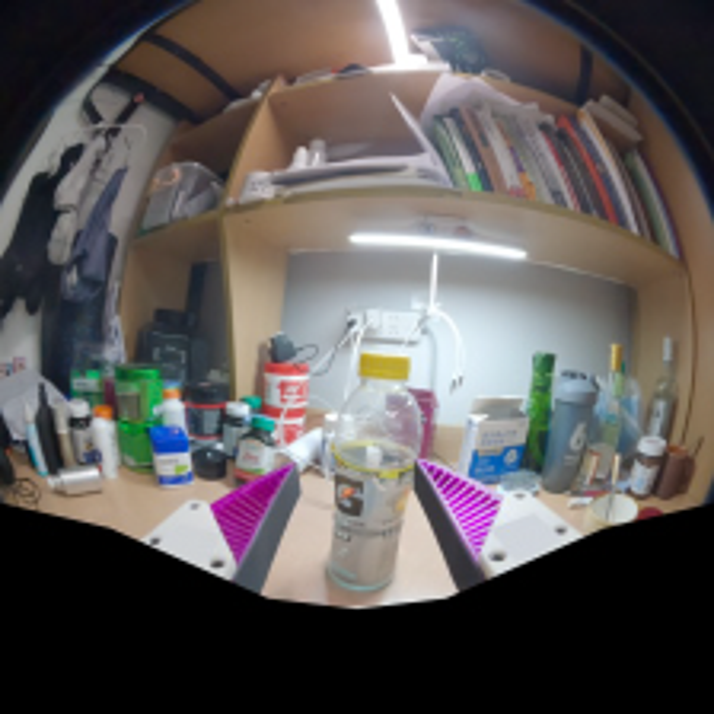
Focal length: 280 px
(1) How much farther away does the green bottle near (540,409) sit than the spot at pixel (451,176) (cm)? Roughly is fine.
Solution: approx. 8cm
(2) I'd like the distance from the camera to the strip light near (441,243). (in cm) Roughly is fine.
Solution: approx. 43cm
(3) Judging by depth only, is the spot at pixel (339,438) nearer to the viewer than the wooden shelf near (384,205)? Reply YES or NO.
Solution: YES
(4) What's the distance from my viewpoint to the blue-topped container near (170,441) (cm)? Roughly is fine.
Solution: approx. 32cm
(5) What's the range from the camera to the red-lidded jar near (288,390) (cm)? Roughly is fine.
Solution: approx. 56cm
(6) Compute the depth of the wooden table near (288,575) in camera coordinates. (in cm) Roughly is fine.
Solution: approx. 21cm
